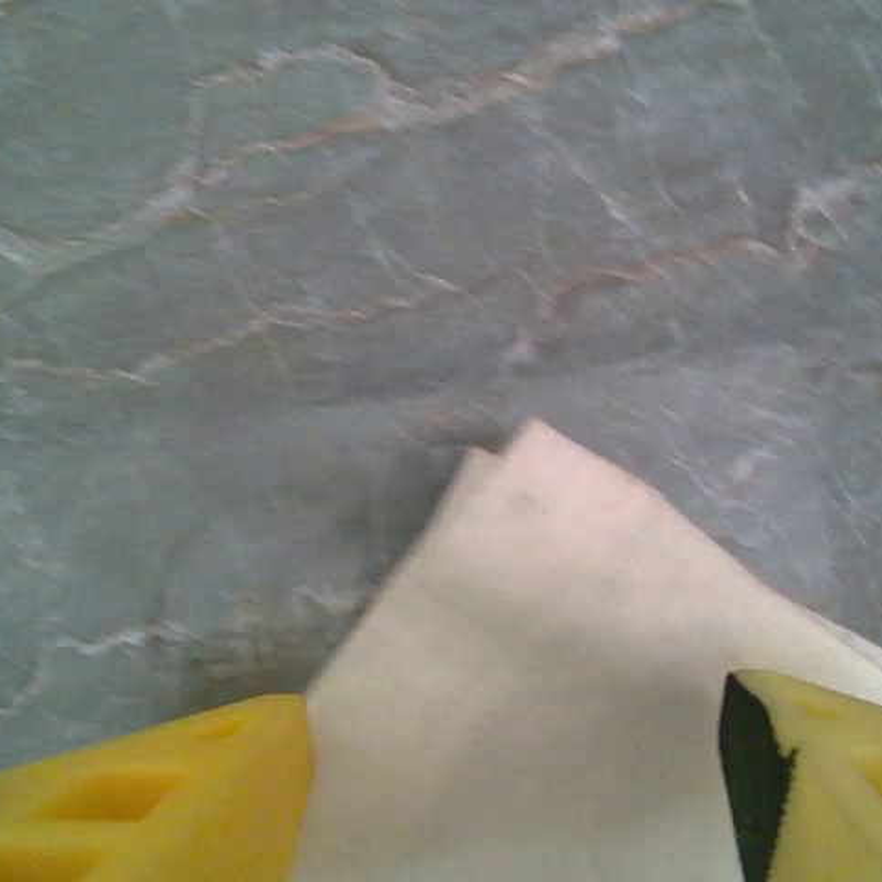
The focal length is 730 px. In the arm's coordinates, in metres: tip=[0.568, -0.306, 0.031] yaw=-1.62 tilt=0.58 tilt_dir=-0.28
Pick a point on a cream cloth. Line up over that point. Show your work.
Cream cloth: at (515, 715)
Where the gripper would land: (504, 695)
Gap right in the picture ≈ 0.001 m
Gap up in the picture ≈ -0.003 m
Picture right, in the arm's axes = (cos(yaw), sin(yaw)) = (cos(-1.62), sin(-1.62)) = (-0.049, -0.999)
Picture up, in the arm's axes = (-sin(yaw), cos(yaw)) = (0.999, -0.049)
Move = gap right × picture right + gap up × picture up = 0.001 × (-0.049, -0.999) + (-0.003) × (0.999, -0.049) = (-0.003, -0.001) m
Target = tip + move = (0.568, -0.306) + (-0.003, -0.001) = (0.565, -0.307) m
Distance to move = √((-0.003)² + (-0.001)²) = 0.003 m
Already lined up (within 0.02 m)? 0.003 < 0.02, so yes
